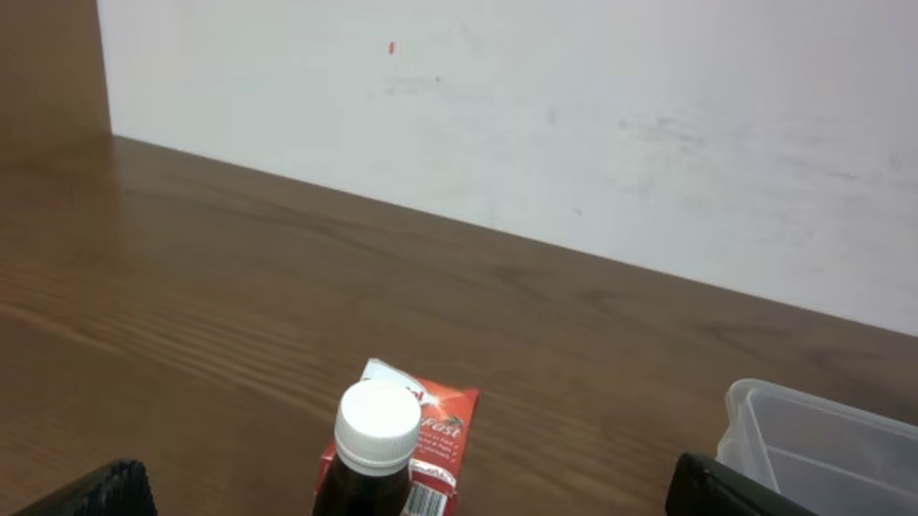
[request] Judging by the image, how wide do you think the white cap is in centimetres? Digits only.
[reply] 2.8
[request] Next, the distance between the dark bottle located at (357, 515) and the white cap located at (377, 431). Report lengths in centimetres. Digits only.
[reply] 3.6
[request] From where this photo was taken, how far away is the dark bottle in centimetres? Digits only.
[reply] 19.6
